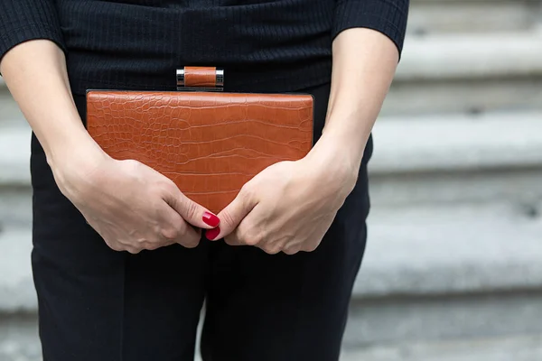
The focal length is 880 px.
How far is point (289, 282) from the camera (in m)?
0.843
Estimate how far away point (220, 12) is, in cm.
76.9
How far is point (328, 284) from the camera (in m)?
0.862
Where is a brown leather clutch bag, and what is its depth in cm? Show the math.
Location: (202, 132)
Opposite edges: (87, 124), (311, 139)
Apparent span = √((311 - 87)² + (139 - 124)²) = 225 px
Actual span ≈ 19.6 cm
Depth = focal length × actual span / apparent span = 880 × 19.6 / 225 = 76.7 cm
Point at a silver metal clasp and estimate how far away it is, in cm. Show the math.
Location: (200, 88)
Opposite edges: (177, 82), (223, 82)
Apparent span = 223 - 177 = 46 px
Actual span ≈ 4.0 cm
Depth = focal length × actual span / apparent span = 880 × 4.0 / 46 = 76.5 cm
